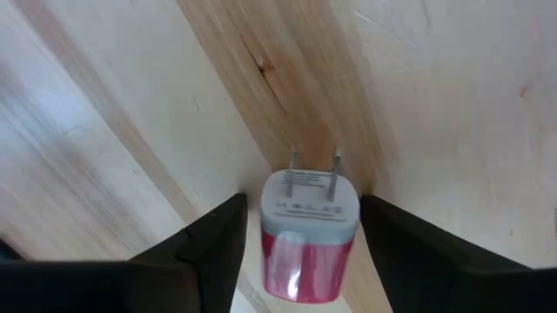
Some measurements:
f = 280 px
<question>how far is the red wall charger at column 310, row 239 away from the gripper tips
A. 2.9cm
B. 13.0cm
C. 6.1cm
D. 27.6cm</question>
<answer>A</answer>
